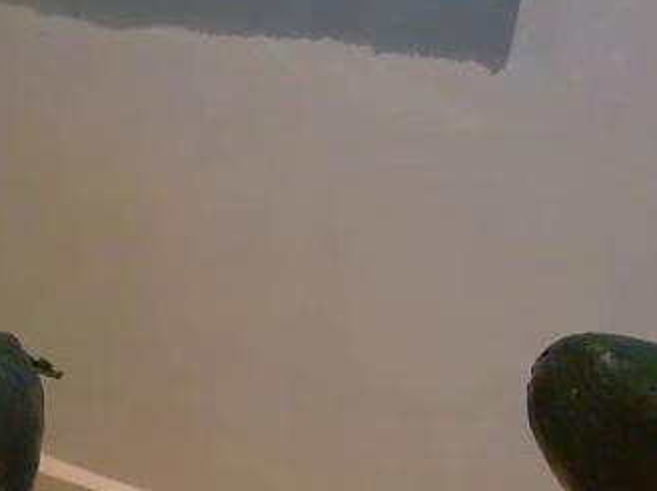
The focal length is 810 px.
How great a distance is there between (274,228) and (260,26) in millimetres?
150

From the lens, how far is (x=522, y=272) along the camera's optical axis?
55.3cm

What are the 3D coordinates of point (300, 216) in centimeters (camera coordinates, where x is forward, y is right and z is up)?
(58.7, -2.1, 2.0)

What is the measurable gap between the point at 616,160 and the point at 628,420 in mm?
435

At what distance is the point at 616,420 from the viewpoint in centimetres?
8.6

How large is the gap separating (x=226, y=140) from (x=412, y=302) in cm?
17.7

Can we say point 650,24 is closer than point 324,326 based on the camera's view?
Yes

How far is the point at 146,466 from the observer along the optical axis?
0.840 m

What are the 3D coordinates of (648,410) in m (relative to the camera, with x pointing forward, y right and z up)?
(0.082, 0.031, -0.016)

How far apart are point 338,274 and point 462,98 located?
0.548 feet

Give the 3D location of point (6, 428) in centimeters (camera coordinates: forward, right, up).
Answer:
(8.0, -3.3, -1.9)

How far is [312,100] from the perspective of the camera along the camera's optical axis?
1.746 ft

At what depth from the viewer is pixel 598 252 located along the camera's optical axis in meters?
0.528

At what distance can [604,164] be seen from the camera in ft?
1.628

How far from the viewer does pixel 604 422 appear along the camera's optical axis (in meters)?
0.089

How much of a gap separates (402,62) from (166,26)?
158mm

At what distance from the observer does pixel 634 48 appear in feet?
1.496

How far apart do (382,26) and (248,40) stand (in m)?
0.089

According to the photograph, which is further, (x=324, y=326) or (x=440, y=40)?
(x=324, y=326)

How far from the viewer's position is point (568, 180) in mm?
508
